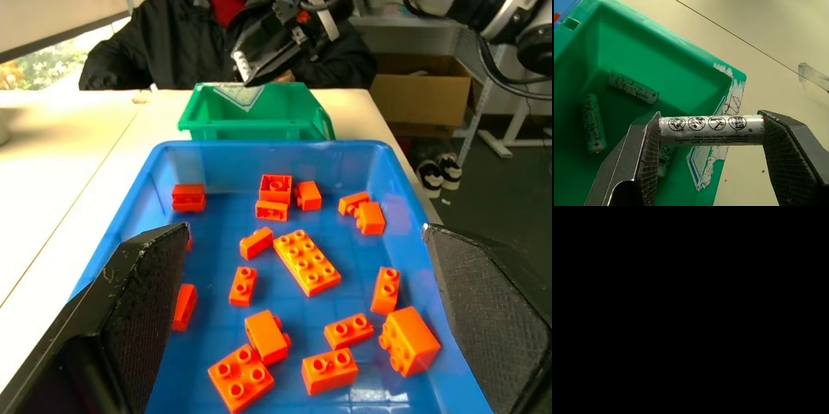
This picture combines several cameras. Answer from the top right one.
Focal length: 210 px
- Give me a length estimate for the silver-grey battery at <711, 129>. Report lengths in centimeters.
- 4.6cm.
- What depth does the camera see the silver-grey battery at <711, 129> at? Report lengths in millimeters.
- 95mm.
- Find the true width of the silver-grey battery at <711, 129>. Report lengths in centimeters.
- 1.3cm.
